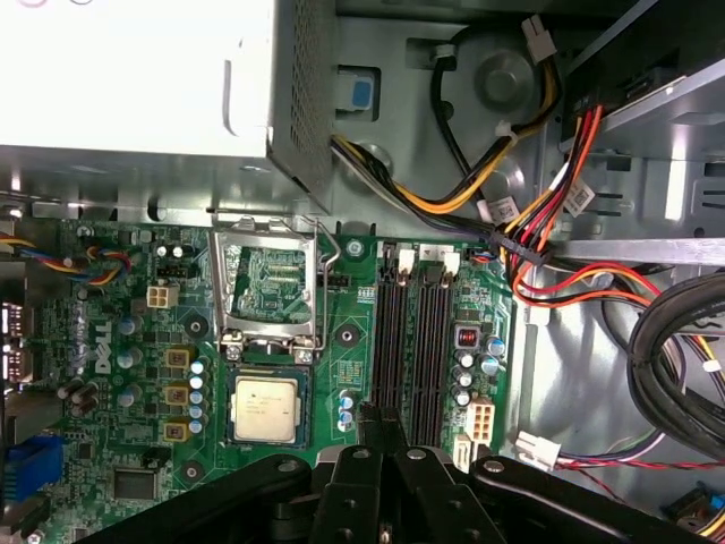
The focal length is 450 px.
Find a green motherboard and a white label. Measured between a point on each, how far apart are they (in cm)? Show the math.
Green motherboard: pixel (419, 323), depth ≈ 21.8 cm
White label: pixel (580, 195), depth ≈ 19.0 cm
Gap in the image plane ≈ 8.6 cm
Depth gap = 21.8 − 19.0 = 2.8 cm
Distance = √(gap in the image plane² + depth gap²) = √(8.6² + 2.8²) = 9.0 cm
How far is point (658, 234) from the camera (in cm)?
22.6
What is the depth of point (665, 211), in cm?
22.5
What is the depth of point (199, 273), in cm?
22.2
